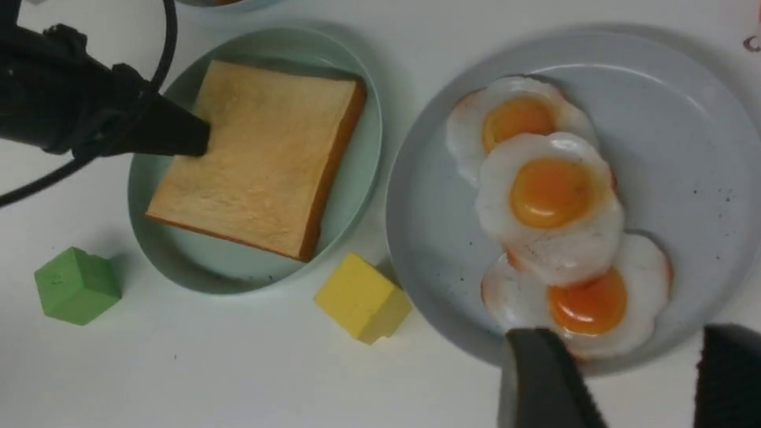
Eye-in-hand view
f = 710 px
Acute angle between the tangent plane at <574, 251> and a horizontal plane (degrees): 8
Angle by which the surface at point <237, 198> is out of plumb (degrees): 89
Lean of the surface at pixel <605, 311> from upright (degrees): 79
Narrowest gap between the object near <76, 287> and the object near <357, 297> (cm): 16.5
